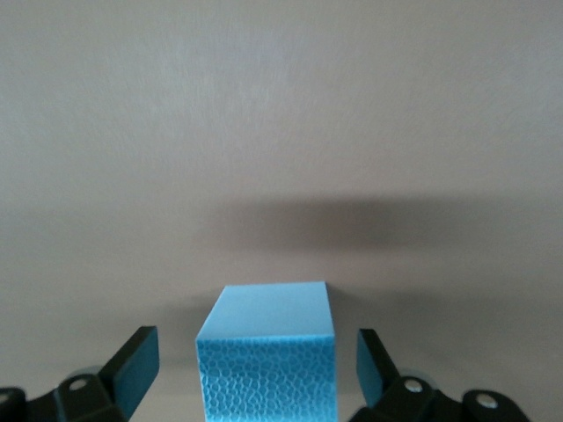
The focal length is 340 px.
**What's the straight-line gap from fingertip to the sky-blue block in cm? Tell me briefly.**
About 2.6 cm.

